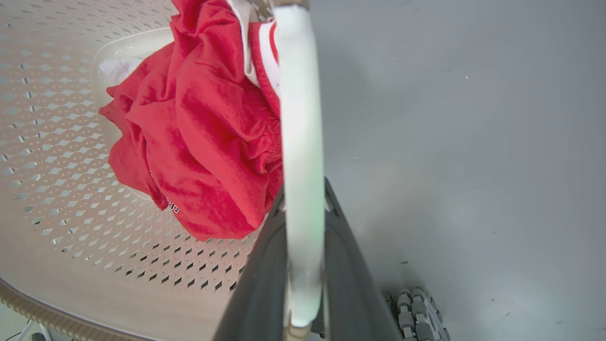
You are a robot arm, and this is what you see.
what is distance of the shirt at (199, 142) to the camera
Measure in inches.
Close to 6.1 in.

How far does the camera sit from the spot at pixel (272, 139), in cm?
About 16.0 cm from the camera.

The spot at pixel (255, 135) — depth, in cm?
That's 15.6 cm.

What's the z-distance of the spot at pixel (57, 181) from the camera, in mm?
The depth is 246 mm.

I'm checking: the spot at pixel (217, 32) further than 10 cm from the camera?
yes

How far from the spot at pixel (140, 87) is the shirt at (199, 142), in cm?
Looks like 10.1 cm.

